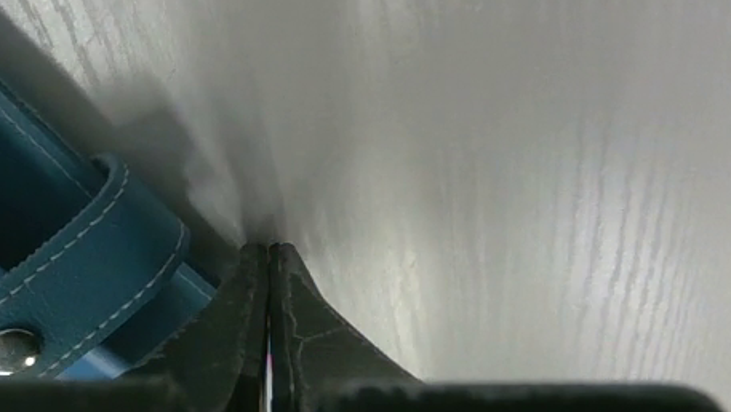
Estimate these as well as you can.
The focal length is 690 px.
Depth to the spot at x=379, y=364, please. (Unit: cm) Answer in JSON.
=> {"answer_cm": 8.5}
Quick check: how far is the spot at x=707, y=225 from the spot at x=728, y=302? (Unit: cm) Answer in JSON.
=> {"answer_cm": 3.0}
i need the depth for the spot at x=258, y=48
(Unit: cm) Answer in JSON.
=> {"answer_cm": 12.1}
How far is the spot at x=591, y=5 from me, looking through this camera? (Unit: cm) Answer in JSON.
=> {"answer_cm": 12.7}
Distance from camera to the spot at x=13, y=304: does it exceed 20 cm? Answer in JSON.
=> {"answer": false}
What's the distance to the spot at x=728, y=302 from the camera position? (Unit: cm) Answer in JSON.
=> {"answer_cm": 18.4}
